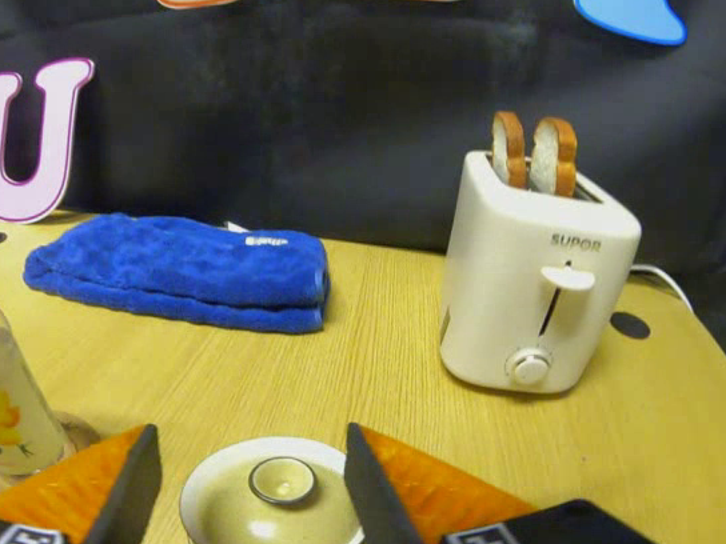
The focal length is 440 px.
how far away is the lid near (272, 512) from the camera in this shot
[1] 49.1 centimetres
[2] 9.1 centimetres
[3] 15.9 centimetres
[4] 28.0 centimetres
[3] 15.9 centimetres
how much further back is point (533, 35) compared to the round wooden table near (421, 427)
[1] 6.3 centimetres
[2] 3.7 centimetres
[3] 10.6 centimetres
[3] 10.6 centimetres
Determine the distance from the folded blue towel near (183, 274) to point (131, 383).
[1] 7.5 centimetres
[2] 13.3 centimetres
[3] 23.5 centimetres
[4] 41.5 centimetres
[2] 13.3 centimetres
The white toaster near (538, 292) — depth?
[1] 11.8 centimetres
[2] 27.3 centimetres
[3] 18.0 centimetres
[2] 27.3 centimetres
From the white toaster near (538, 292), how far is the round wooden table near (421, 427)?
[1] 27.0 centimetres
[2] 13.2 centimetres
[2] 13.2 centimetres
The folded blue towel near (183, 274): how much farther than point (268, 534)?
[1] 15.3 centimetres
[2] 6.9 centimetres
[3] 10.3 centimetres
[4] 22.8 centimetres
[4] 22.8 centimetres
